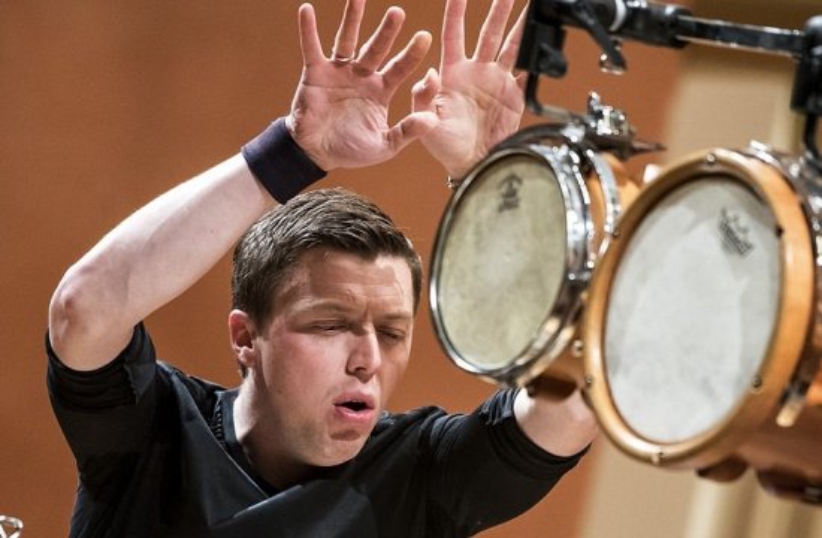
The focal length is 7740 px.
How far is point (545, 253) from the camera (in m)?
6.357
